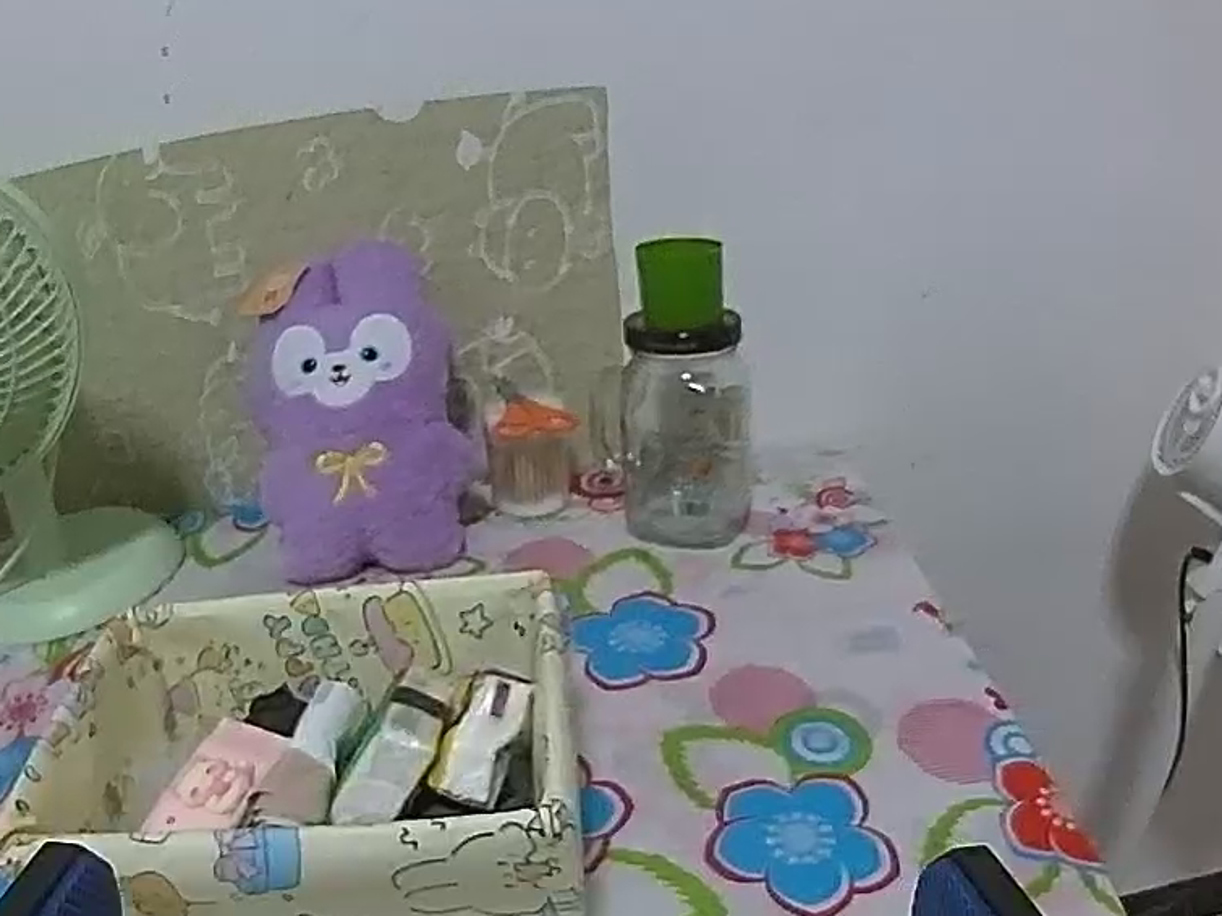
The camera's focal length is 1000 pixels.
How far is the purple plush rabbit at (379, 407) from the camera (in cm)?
65.1
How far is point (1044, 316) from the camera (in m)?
0.681
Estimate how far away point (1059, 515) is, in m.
0.761
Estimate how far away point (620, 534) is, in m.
0.645
